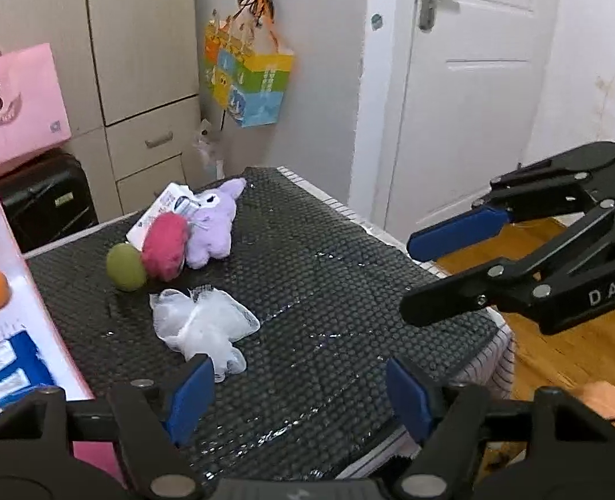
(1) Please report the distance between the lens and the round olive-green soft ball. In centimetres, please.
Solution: It's roughly 37.4 cm from the lens.
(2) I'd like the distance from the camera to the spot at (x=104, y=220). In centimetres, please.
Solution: Roughly 126.6 cm from the viewpoint.
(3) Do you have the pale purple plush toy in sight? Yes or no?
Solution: yes
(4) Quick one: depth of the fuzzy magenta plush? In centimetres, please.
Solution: About 37.5 cm from the camera.
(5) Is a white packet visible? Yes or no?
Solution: yes
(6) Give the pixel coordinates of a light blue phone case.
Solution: I can't see the light blue phone case here.
